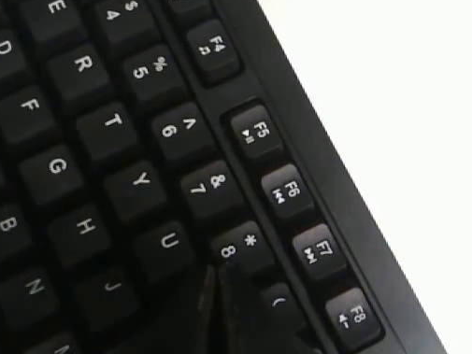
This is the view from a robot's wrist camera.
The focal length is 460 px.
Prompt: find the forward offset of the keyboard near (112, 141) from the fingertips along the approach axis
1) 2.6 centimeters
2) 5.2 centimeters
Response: 1

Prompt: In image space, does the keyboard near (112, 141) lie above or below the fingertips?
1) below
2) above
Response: 2

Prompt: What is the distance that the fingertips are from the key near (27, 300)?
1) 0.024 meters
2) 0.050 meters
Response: 2

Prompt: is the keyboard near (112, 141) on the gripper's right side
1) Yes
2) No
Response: 2

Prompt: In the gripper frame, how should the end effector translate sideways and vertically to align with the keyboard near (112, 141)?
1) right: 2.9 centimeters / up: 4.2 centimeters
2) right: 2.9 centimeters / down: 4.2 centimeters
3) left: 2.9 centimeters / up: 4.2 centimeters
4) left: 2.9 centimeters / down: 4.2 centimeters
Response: 3

